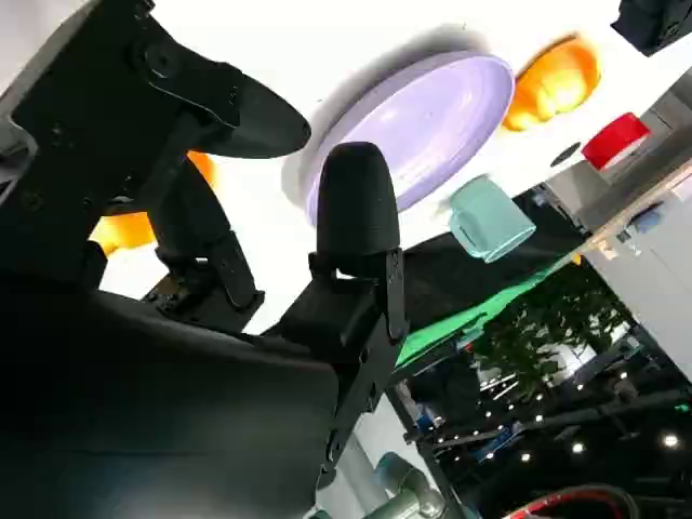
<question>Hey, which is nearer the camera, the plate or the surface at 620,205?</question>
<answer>The plate.</answer>
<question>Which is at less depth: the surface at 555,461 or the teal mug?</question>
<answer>The teal mug.</answer>
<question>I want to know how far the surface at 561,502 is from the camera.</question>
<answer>3.70m.</answer>
